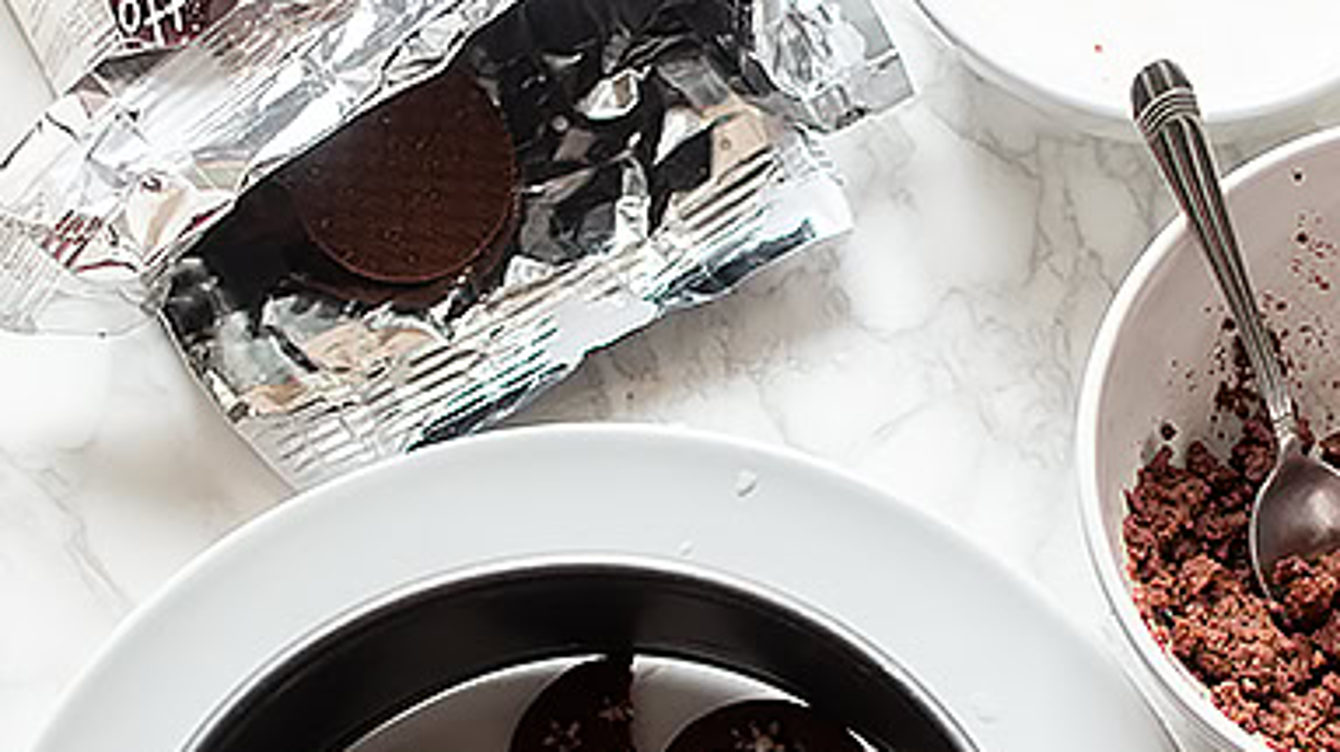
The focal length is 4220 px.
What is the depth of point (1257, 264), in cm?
101.5
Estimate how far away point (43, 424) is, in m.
1.04
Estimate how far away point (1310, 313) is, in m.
1.03
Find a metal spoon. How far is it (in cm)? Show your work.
Pixel: (1299, 473)
Edge pixels: (1159, 61), (1313, 550)
Size in the image = √((1313 − 1159)² + (550 − 61)²) = 513 px
True size ≈ 12.2 cm
Distance from the camera = focal length × true size ÷ size in the image = 4220 × 12.2 ÷ 513 = 100.4 cm
